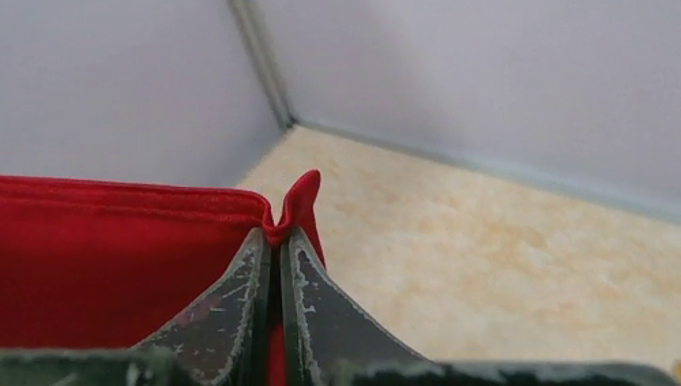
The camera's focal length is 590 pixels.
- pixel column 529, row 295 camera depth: 0.681 meters
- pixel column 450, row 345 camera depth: 0.658 meters
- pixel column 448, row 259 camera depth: 0.743 meters
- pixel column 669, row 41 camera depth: 0.590 meters
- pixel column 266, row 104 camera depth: 1.043 meters
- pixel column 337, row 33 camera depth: 0.859 meters
